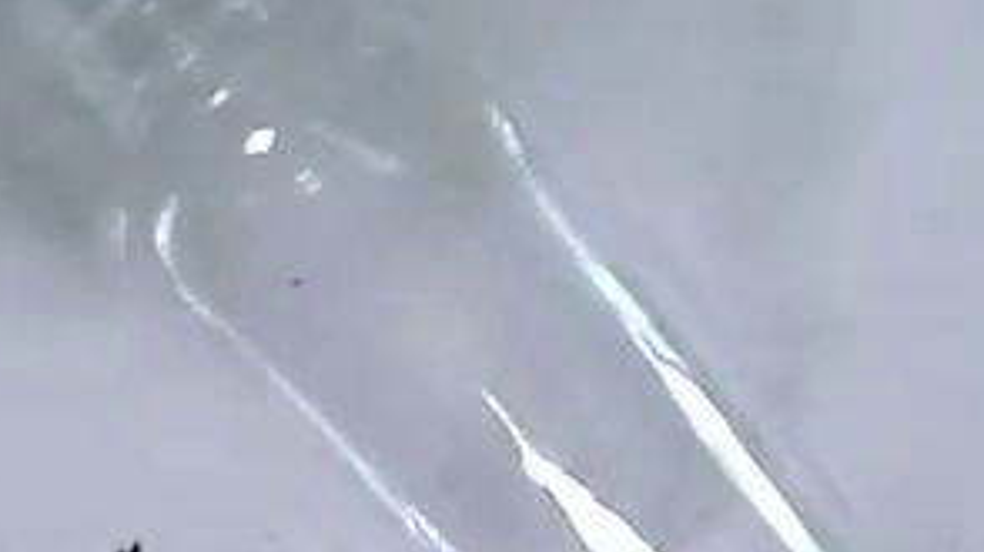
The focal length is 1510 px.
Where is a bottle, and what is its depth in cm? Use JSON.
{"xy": [316, 182], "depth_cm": 16.2}
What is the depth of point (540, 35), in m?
0.17
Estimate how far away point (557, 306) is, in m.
0.18
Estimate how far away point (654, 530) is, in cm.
19.1
